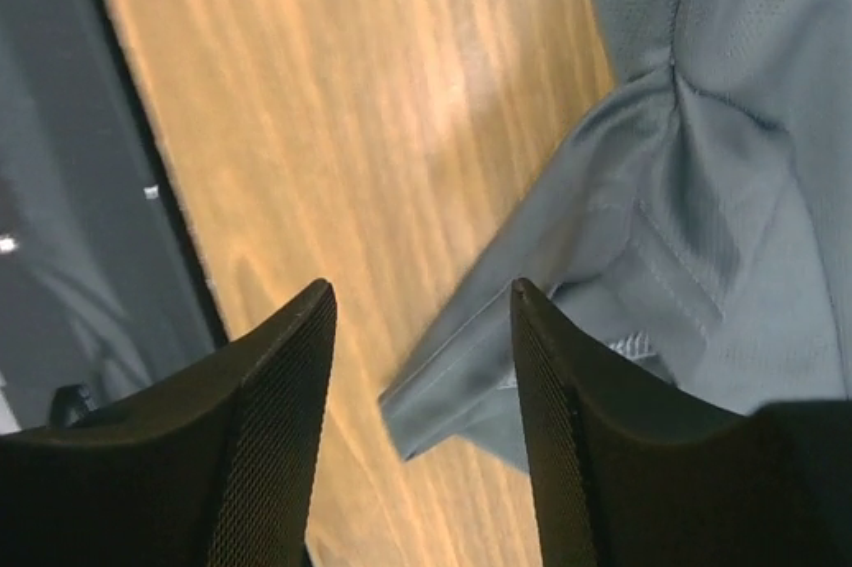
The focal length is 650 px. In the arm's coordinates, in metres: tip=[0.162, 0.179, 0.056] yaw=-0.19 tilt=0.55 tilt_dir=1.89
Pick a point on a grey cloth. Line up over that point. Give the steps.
Grey cloth: at (754, 211)
Going straight down, the gripper lands at: (469, 215)
Error right in the picture ≈ 0.072 m
Error up in the picture ≈ 0.019 m
Picture right, in the arm's axes = (cos(yaw), sin(yaw)) = (cos(-0.19), sin(-0.19)) = (0.982, -0.189)
Picture up, in the arm's axes = (-sin(yaw), cos(yaw)) = (0.189, 0.982)
Move = error right × picture right + error up × picture up = 0.072 × (0.982, -0.189) + 0.019 × (0.189, 0.982) = (0.074, 0.005) m
New position = tip + move = (0.162, 0.179) + (0.074, 0.005) = (0.236, 0.184) m
Distance to move = √(0.074² + 0.005²) = 0.074 m
Lined up to begin with (within 0.02 m)? 0.074 ≥ 0.02, so no
